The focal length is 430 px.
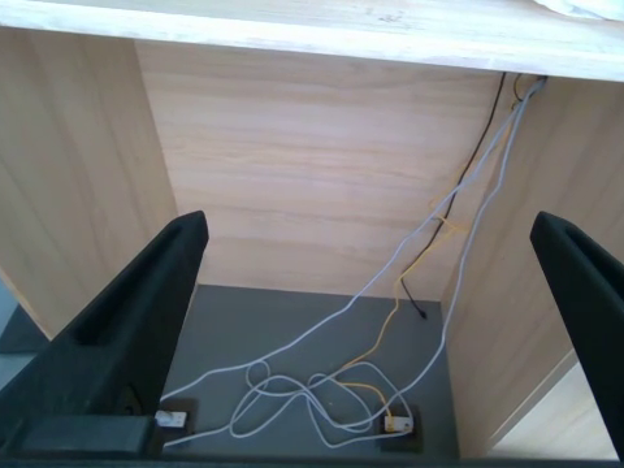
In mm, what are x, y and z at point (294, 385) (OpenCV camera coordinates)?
(-43, 407, 1174)

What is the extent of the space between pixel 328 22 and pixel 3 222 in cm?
52.5

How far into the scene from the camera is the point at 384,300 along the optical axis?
4.379 ft

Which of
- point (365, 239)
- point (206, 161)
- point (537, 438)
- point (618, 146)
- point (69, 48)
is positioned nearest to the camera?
point (618, 146)

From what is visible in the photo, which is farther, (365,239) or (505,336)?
(365,239)

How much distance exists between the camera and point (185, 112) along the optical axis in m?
0.954

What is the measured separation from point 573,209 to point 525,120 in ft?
0.867

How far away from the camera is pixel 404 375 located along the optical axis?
1.184m

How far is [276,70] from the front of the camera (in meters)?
0.867

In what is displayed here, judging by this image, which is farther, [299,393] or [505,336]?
[299,393]

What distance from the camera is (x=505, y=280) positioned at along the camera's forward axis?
0.868 meters

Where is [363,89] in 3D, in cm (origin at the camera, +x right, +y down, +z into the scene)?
(10.5, -28.8, 87.3)

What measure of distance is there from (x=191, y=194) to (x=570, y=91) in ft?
2.779

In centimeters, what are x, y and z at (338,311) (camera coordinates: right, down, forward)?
(8.5, 23.4, 131.1)

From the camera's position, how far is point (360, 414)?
1.121 metres

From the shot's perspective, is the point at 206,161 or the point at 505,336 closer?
the point at 505,336

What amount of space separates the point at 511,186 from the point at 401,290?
1.744 feet

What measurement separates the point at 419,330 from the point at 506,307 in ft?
1.442

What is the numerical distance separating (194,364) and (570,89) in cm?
109.0

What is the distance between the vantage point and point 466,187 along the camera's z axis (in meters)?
1.010

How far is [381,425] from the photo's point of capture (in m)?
1.096

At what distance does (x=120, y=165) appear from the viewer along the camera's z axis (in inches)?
33.60

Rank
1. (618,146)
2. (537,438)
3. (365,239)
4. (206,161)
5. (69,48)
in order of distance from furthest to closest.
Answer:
(365,239) > (206,161) > (537,438) > (69,48) > (618,146)
